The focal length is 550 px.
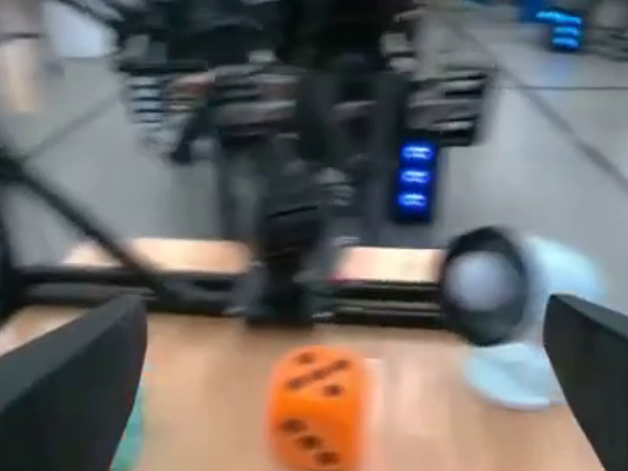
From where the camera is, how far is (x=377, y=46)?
38.8 cm

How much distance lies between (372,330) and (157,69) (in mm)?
1580

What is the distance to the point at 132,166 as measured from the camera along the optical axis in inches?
125.61

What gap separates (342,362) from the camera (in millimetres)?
512

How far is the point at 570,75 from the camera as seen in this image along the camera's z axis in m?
5.066

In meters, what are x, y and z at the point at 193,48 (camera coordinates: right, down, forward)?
(-0.449, -0.697, 2.035)

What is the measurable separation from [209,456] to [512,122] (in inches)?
160.27

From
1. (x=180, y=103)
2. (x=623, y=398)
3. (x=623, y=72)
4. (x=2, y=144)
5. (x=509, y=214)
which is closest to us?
(x=623, y=398)

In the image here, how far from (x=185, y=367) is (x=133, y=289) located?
0.159 metres

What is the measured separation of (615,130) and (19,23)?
15.525 ft

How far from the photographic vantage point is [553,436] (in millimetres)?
538

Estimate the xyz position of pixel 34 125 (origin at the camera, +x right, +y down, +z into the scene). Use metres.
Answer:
(-1.989, -0.785, 3.864)

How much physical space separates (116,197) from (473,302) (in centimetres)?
261.1

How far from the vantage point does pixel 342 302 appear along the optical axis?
0.705 metres

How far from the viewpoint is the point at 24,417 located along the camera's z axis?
6.6cm

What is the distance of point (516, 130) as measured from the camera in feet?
13.014

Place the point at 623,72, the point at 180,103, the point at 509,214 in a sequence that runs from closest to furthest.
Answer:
the point at 180,103 < the point at 509,214 < the point at 623,72

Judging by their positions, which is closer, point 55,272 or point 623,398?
point 623,398

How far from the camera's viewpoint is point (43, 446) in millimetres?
71

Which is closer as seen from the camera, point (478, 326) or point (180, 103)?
point (478, 326)

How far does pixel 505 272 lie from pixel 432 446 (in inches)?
7.01

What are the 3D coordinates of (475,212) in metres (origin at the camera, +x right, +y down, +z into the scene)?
(0.822, -0.119, 2.847)

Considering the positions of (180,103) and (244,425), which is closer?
(244,425)
